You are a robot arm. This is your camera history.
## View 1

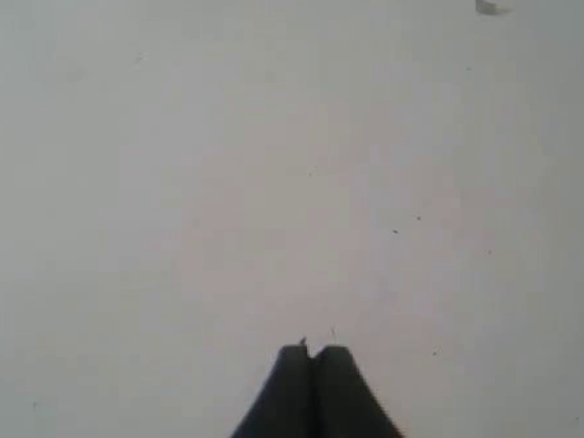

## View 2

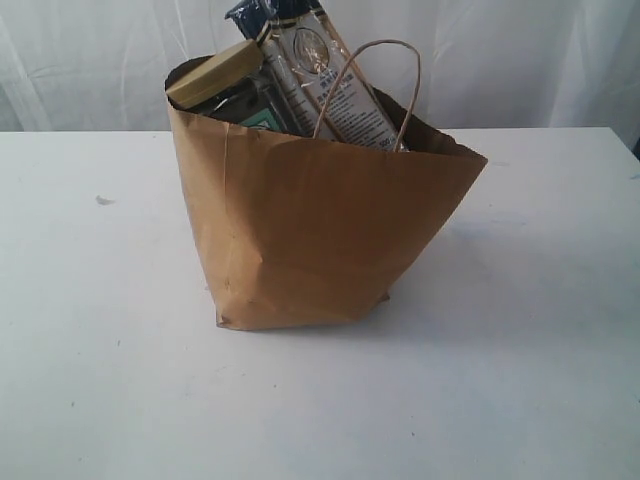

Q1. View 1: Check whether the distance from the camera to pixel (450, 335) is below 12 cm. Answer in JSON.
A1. {"estimate": false}

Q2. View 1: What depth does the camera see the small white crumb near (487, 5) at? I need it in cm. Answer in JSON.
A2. {"estimate_cm": 48.8}

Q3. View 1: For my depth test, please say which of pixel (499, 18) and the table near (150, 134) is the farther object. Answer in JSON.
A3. {"estimate": "pixel (499, 18)"}

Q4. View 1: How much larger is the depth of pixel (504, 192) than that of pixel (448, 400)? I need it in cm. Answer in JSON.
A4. {"estimate_cm": 8.0}

